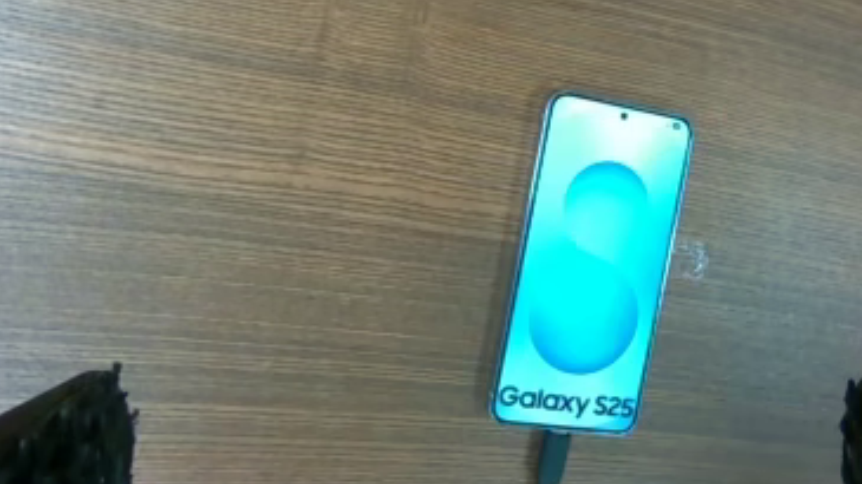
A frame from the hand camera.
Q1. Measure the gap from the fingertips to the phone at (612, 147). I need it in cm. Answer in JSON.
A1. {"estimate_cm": 25.1}

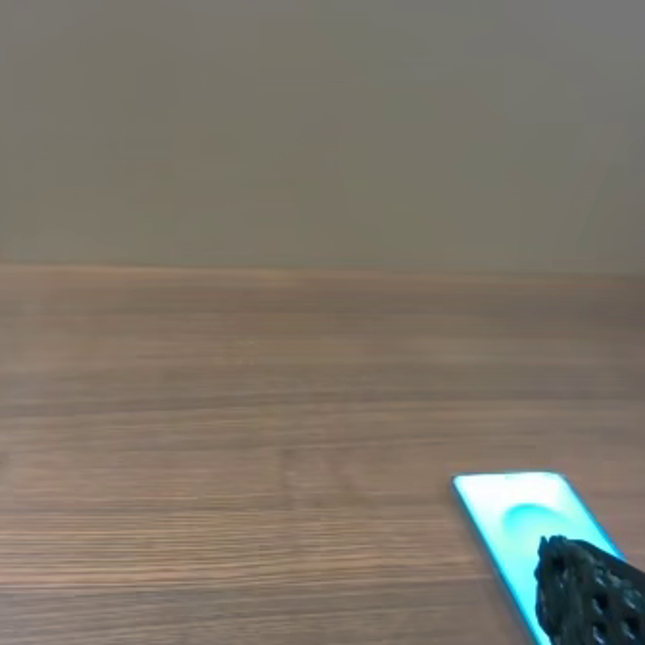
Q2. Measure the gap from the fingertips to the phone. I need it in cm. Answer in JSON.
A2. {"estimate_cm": 30.3}

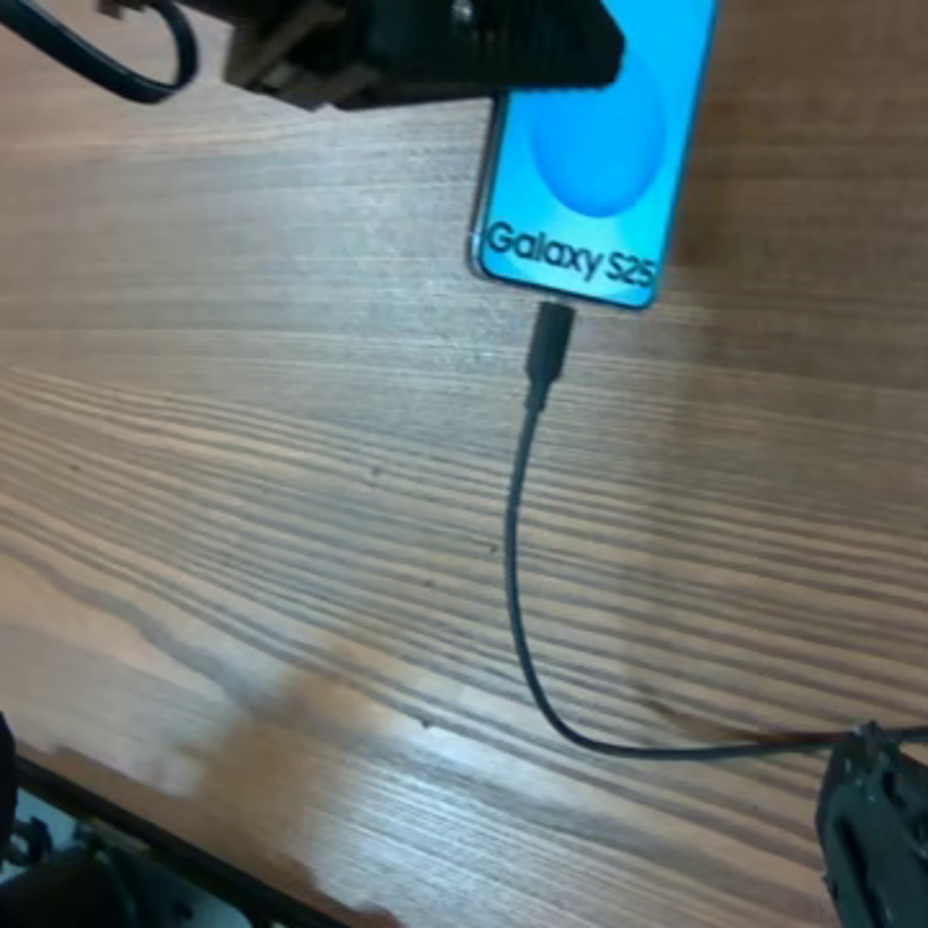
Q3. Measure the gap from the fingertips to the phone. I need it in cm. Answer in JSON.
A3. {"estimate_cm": 20.5}

